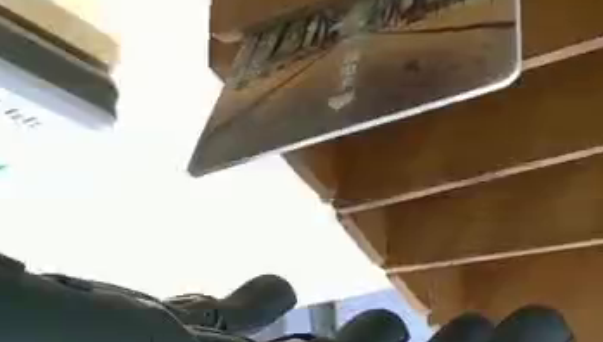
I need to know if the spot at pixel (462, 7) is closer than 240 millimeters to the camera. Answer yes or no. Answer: Yes.
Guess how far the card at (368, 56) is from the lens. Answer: The card at (368, 56) sits about 4.6 inches away.
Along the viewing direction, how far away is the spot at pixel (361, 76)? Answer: Its depth is about 4.4 inches.
